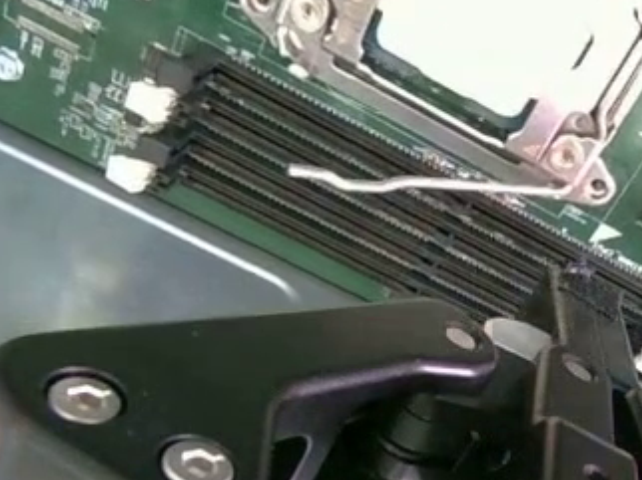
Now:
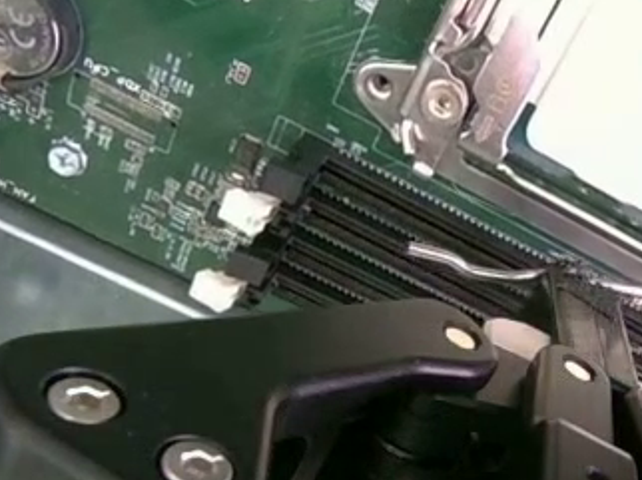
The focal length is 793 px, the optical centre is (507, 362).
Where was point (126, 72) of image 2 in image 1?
out of view
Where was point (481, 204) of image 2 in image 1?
[351, 103]
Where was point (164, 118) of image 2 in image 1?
[85, 29]
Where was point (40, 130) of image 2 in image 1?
out of view
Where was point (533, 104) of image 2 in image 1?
[380, 10]
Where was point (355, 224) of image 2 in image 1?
[247, 120]
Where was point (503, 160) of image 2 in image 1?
[361, 60]
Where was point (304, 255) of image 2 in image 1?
[206, 149]
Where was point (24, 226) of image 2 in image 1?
out of view
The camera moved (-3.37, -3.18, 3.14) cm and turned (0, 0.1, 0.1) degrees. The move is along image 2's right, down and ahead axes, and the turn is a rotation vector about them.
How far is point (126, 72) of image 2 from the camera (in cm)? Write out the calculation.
Same point in image 1: out of view, so can't triangulate
Depth ~ 15.5 cm
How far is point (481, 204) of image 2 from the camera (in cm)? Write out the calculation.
Same point in image 1: (351, 103)
Lens distortion: small
With the camera's turn undone = (351, 103) rotated by (0, -0.1, -0.1) degrees = (349, 103)
Parallax in x = 349 - 481 = -132 px
Pixels from centre = 349 - 507 = -158 px
Depth = (focal length * move right - pixels from centre * move ahead) / parallax = (793 * (-3.37) - (-158) * 3.14) / (-132) = (-2672.41 - (-496.12)) / (-132) = -2176.29 / (-132) = 16.5 cm
